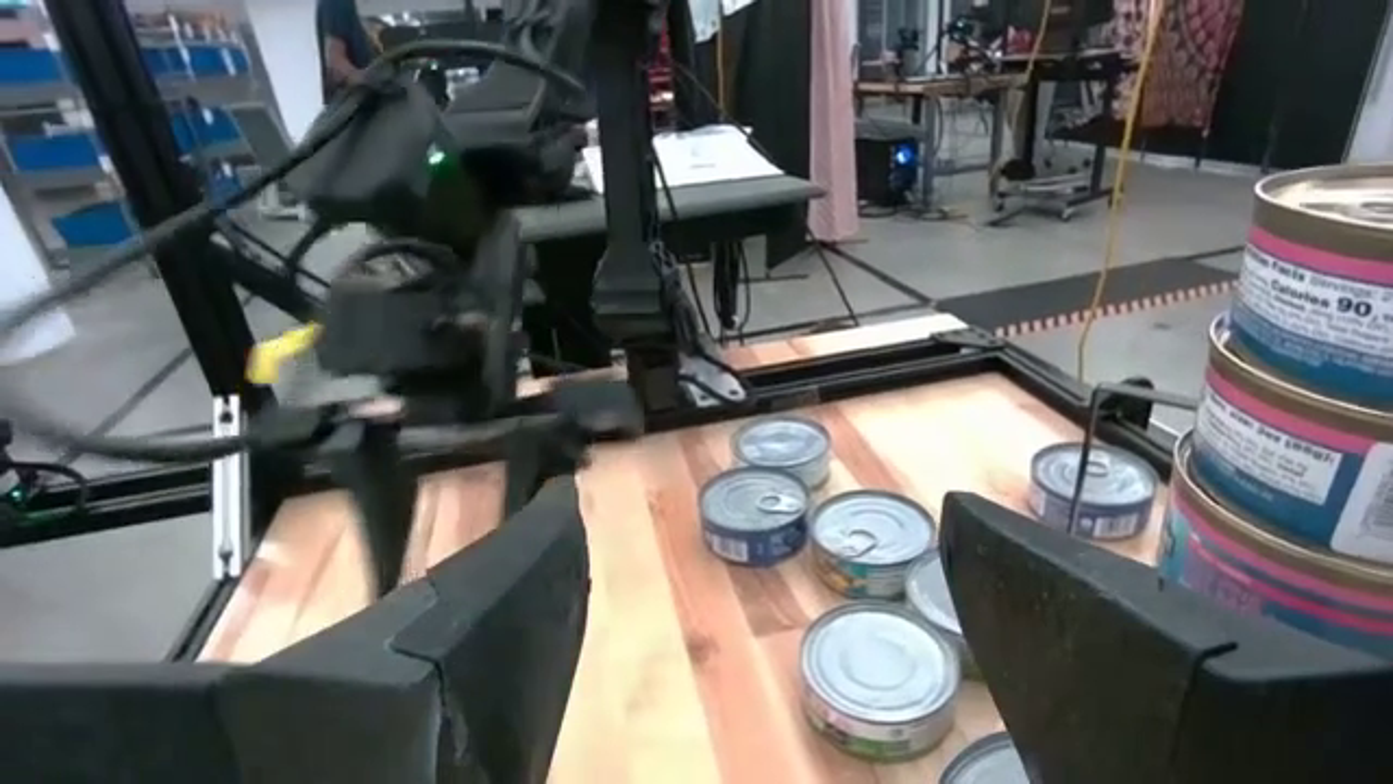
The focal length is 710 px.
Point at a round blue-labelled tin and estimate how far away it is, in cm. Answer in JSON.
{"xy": [752, 501], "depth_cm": 53.5}
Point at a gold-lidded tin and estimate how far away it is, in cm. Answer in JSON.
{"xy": [1313, 301], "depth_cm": 16.9}
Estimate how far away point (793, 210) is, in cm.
106.0
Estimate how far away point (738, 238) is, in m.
1.055
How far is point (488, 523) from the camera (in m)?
0.589
